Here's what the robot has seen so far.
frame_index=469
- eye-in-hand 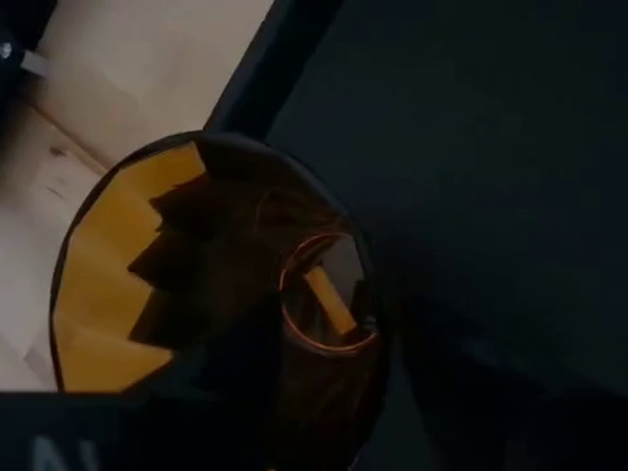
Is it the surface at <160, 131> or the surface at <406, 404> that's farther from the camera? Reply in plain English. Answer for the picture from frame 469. From the camera's viewpoint, the farther of the surface at <160, 131> and the surface at <406, 404> is the surface at <160, 131>.
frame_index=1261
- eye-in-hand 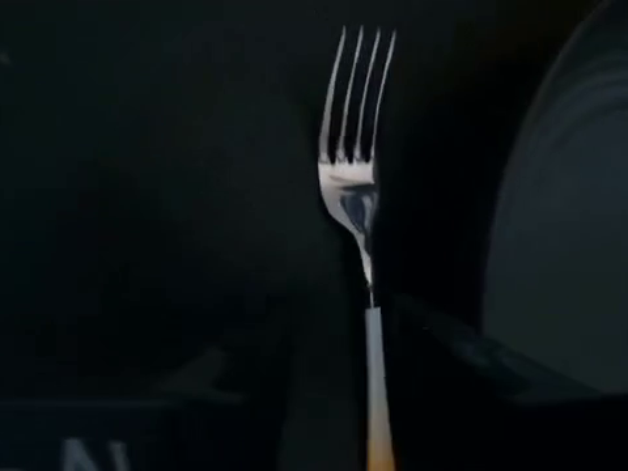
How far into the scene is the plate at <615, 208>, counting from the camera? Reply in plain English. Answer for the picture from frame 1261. From the lens, the plate at <615, 208> is about 7.2 in away.
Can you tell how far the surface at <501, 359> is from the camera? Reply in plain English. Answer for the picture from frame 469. The surface at <501, 359> is at a depth of 2.7 in.
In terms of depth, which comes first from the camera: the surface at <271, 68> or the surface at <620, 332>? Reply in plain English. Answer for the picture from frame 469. Between the surface at <271, 68> and the surface at <620, 332>, the lens is nearest to the surface at <620, 332>.
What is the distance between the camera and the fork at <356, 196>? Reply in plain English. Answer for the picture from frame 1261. The camera is separated from the fork at <356, 196> by 5.1 in.
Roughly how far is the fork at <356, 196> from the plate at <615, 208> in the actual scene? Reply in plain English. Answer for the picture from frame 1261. distance from the fork at <356, 196> to the plate at <615, 208> is roughly 5.1 in
